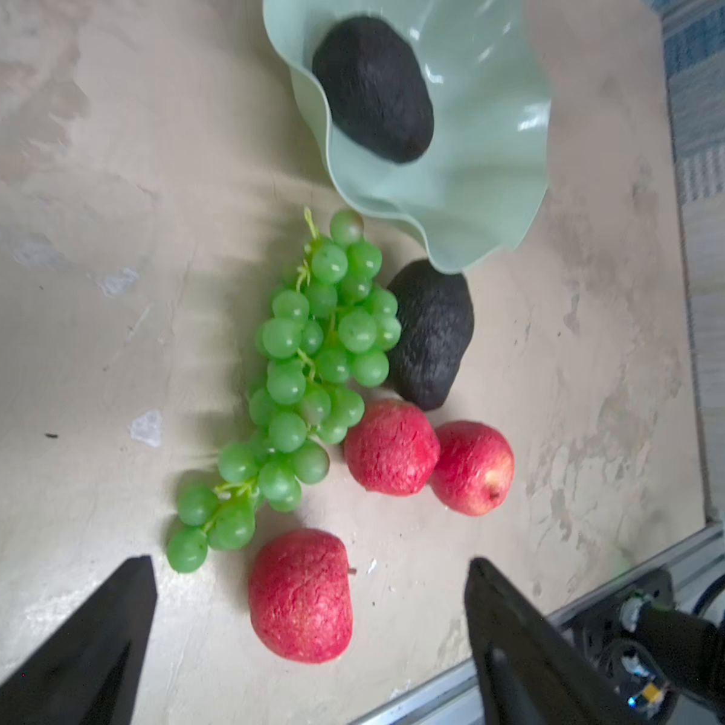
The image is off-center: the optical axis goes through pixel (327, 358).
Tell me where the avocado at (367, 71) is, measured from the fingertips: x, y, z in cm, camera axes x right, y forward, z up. (3.6, 14.1, 20.2)
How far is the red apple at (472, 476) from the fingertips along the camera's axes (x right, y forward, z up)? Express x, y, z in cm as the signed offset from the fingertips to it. (10.2, 15.6, -2.2)
